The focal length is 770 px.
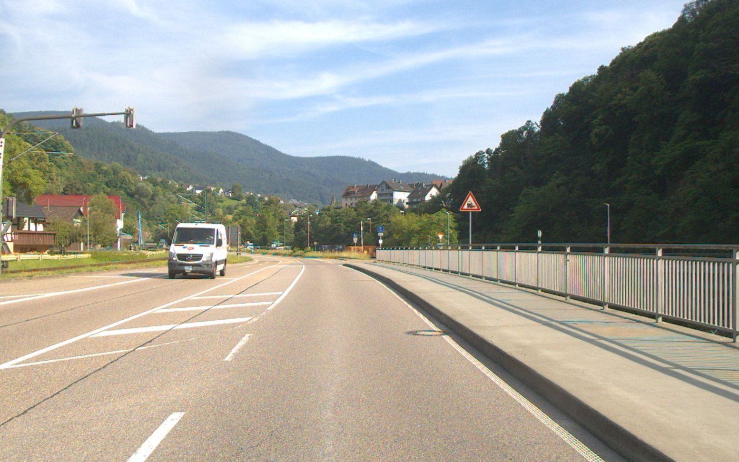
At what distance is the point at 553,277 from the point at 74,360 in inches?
474

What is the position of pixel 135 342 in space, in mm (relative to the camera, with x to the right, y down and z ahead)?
(-3540, 1609, 11499)

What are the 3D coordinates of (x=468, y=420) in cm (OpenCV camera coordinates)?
(85, 156, 666)

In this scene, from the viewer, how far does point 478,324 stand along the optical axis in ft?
41.7

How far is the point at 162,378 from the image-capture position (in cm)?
858

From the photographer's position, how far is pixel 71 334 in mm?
12167

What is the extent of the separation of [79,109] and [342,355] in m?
22.3

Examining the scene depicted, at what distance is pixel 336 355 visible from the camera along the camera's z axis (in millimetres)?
10396

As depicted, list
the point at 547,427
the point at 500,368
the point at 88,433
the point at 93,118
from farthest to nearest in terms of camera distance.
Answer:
the point at 93,118
the point at 500,368
the point at 547,427
the point at 88,433

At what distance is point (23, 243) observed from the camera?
71764mm

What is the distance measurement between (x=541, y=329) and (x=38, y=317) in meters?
9.61

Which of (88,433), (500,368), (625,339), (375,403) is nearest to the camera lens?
(88,433)

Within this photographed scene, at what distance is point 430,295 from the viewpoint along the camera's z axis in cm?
1943

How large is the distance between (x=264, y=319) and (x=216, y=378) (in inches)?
260

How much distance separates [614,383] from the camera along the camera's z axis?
298 inches

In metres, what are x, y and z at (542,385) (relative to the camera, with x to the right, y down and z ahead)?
(1.82, 1.55, 8.12)

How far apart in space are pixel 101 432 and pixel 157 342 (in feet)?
18.1

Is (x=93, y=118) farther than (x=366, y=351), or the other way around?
(x=93, y=118)

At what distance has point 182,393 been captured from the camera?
25.3 feet

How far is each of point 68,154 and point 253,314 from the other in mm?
30279

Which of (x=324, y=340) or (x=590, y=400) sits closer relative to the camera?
(x=590, y=400)

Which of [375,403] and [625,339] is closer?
[375,403]

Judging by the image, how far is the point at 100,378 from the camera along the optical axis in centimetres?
849
